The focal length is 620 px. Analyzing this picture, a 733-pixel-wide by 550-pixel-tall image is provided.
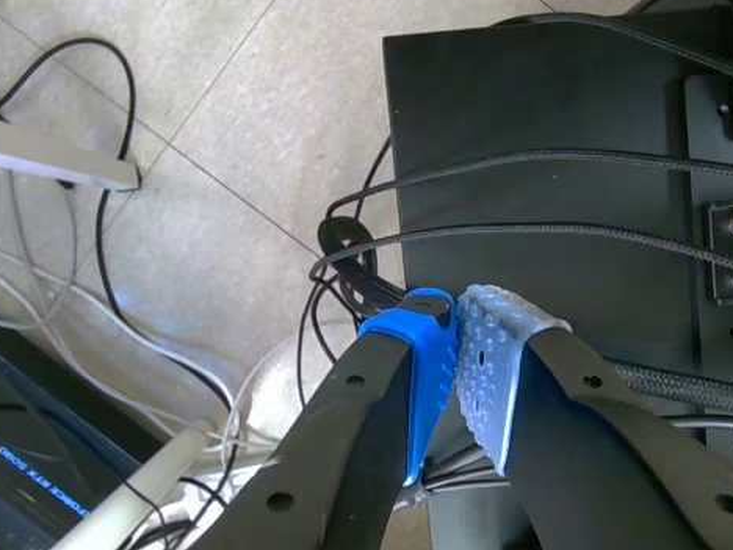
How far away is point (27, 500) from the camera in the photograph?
2.486 ft

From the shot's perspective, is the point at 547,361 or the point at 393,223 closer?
the point at 547,361

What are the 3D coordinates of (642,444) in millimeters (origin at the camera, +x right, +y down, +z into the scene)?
(33, 20, 71)

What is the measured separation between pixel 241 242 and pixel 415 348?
0.769 metres

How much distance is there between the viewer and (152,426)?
2.850ft

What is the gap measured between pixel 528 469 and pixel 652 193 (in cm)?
27.8

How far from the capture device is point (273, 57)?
826 millimetres

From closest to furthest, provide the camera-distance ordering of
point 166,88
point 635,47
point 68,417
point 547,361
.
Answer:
1. point 547,361
2. point 635,47
3. point 68,417
4. point 166,88

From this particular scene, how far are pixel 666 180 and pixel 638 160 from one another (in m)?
0.122

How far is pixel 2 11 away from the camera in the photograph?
2.756ft

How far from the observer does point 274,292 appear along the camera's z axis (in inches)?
33.48

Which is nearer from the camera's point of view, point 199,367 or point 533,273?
point 533,273

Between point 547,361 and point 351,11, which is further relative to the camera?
point 351,11

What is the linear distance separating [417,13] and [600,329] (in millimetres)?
607

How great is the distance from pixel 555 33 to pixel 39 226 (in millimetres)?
762

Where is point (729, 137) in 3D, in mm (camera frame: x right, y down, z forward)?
(196, -75, 320)

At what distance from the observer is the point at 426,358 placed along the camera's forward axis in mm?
104

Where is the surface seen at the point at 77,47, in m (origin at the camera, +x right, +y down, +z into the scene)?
(-0.380, -0.299, 0.838)

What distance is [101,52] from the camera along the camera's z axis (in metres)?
0.837

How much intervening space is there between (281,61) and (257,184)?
16.4cm

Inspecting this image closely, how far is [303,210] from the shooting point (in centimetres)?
84.0

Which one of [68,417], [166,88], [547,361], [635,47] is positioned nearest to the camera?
[547,361]

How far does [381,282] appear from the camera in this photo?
1.144 feet
